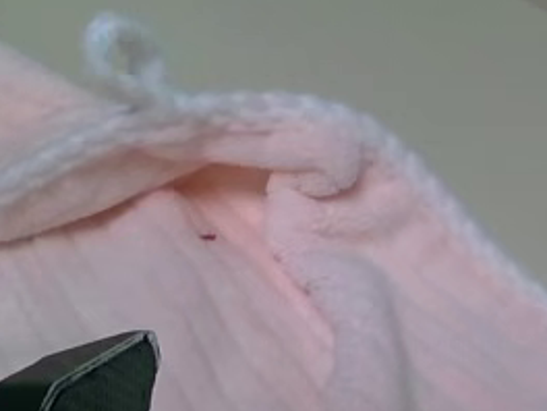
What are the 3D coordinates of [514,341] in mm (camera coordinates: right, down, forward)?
(75, 42, 246)

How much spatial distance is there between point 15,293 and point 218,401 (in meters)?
0.069

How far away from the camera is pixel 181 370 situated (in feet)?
0.722

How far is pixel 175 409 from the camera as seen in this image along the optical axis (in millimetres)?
208

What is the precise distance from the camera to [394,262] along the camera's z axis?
26.9 cm

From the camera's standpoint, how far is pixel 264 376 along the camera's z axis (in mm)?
221

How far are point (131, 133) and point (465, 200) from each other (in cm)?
12.7

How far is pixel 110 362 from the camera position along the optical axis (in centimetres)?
9.0

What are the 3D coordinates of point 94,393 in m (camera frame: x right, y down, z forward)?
(-0.018, 0.019, 0.084)

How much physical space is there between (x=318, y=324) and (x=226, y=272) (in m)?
0.034

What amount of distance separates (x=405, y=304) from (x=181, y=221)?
77 mm

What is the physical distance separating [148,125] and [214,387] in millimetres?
82

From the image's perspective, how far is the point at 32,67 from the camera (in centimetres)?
33.1

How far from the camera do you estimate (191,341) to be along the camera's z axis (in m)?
0.230

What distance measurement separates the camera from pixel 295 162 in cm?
26.6

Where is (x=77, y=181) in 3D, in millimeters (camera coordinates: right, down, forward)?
(-57, -7, 254)

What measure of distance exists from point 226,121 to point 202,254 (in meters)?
0.042

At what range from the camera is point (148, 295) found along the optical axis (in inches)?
9.55
